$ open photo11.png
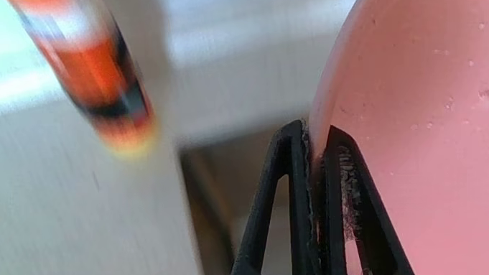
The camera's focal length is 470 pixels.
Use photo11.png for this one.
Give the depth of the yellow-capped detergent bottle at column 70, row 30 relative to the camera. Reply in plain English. 32.4 cm from the camera.
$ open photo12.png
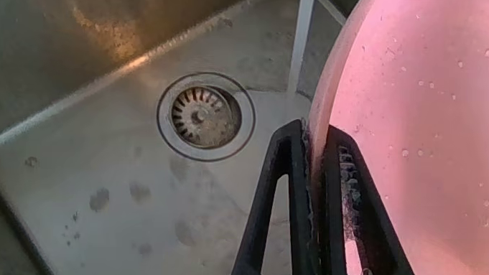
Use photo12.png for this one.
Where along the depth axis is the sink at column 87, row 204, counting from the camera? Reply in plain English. Approximately 52.0 cm.
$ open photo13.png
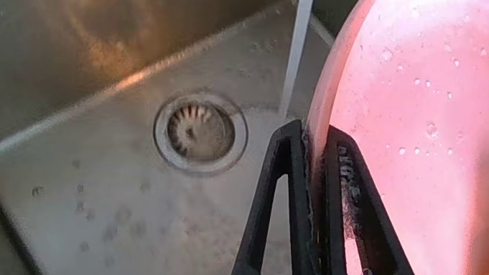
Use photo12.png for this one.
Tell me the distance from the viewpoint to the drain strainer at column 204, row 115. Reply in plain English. 57.6 cm.
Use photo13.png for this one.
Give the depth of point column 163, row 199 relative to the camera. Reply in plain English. 55.3 cm from the camera.
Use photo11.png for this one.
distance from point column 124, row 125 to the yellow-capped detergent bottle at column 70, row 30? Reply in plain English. The distance is about 10.7 cm.
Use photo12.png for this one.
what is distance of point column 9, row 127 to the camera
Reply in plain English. 54.0 cm.
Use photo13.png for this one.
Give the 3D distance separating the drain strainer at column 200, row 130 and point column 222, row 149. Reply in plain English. Roughly 3.7 cm in a straight line.
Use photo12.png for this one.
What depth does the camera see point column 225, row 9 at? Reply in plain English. It's about 62.9 cm away.
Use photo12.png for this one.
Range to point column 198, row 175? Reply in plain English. It's roughly 54.6 cm from the lens.
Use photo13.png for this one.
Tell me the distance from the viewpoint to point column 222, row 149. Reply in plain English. Point column 222, row 149 sits about 59.0 cm away.
